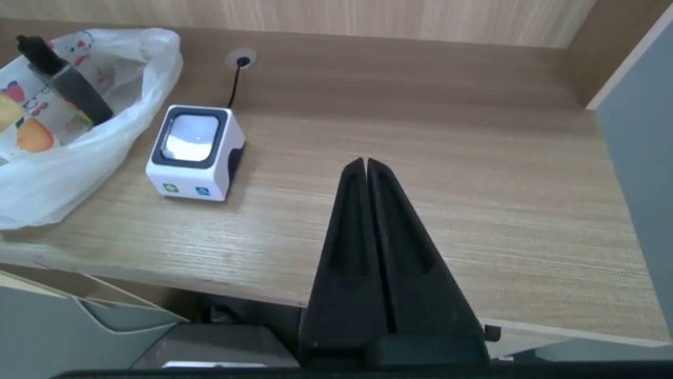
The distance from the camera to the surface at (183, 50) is 25.4 in.
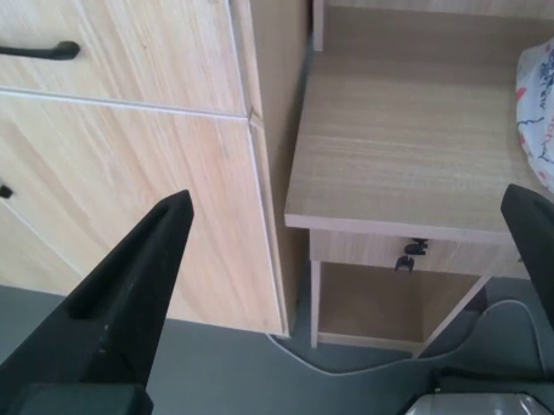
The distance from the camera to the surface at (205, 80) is 15.9 in.
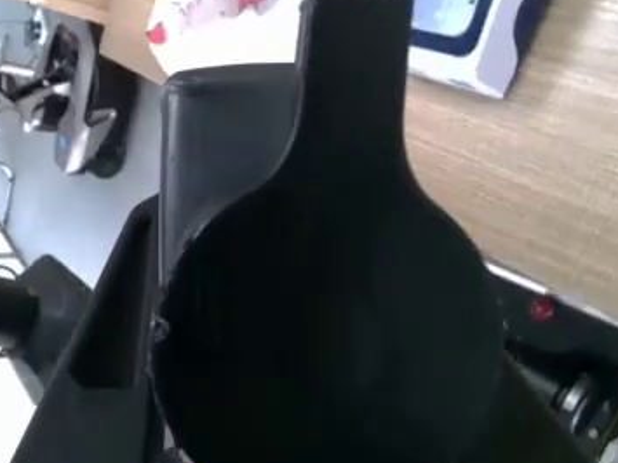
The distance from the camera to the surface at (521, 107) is 16.9 in.
